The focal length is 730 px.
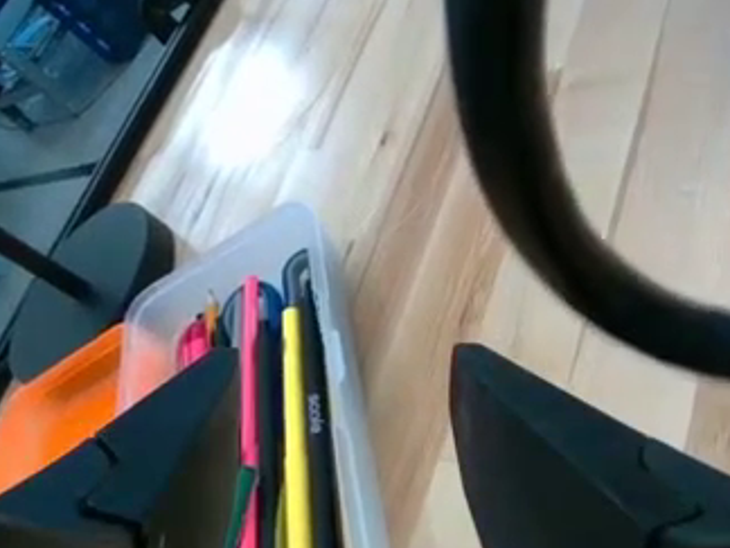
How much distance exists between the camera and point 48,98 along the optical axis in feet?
10.804

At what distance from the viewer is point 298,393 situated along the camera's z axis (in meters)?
0.329

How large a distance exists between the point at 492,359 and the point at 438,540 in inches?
7.70

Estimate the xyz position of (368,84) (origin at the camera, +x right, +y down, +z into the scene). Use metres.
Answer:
(0.001, -0.121, 0.468)

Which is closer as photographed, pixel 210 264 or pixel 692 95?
pixel 692 95

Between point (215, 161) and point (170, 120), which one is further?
point (170, 120)

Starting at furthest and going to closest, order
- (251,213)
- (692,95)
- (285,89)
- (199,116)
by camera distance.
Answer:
(199,116) → (285,89) → (251,213) → (692,95)

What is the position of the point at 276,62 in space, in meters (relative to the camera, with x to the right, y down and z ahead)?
(-0.071, -0.166, 0.563)

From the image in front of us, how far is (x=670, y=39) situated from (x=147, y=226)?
1.095 ft

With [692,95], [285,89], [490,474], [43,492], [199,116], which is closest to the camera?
[43,492]

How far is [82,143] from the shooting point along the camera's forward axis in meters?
3.160

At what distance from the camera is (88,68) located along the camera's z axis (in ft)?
11.157

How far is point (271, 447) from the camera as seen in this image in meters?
0.323

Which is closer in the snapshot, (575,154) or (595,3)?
(575,154)

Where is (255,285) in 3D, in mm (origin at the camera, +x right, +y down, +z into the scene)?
(-59, 6, 387)

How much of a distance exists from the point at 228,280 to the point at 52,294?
197mm

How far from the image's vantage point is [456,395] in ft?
0.342

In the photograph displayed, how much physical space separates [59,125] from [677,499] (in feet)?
12.380

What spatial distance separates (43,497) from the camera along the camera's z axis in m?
0.060

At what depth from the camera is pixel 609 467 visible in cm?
7.1

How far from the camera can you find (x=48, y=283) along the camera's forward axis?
49.5 cm

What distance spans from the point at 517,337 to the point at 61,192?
10.012 feet

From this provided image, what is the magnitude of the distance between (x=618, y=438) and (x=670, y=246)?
0.228m
